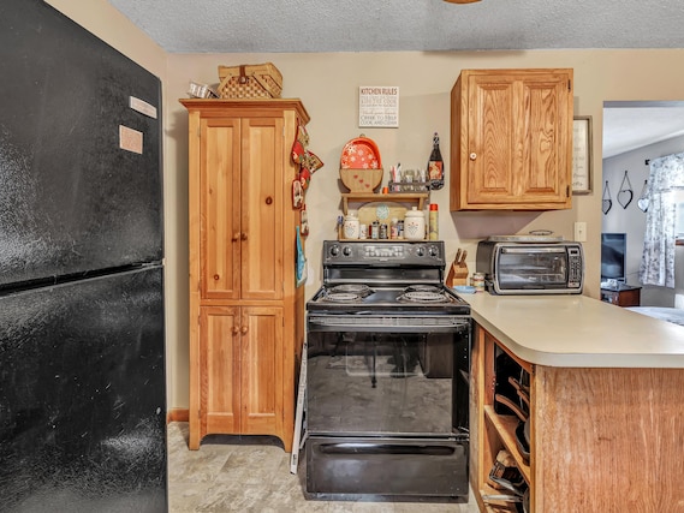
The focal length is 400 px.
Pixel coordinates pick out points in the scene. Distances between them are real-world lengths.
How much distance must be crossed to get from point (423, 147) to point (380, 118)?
0.32m

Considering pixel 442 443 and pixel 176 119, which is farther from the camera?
pixel 176 119

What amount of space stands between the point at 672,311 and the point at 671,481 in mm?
3526

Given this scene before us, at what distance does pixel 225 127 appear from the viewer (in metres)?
2.20

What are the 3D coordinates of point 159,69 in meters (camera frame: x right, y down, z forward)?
(-1.13, -1.16, 2.49)

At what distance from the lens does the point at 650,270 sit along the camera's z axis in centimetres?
510

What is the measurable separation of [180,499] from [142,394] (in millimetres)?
1314

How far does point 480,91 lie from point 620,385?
5.17ft

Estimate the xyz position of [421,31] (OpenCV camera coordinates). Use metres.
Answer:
(0.45, -1.26, 2.25)

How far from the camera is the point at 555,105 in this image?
83.0 inches

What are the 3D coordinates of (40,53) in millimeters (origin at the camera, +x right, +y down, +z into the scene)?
(-462, -311, 615)

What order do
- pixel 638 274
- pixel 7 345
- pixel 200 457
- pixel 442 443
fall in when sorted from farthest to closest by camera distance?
pixel 638 274, pixel 200 457, pixel 442 443, pixel 7 345

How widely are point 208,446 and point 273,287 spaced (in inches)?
39.7

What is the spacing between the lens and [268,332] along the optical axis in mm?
2227

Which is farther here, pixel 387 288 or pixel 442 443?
pixel 387 288

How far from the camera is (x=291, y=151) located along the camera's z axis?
2.17 meters

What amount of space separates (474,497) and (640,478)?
0.84 metres

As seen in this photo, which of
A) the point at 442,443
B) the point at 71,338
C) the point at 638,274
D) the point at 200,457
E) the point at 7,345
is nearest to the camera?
the point at 7,345

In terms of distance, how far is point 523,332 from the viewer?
1381 millimetres

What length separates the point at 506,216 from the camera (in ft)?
8.23

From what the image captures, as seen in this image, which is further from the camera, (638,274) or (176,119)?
(638,274)

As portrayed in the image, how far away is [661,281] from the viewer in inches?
194

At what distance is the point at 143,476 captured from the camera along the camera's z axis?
0.89 meters
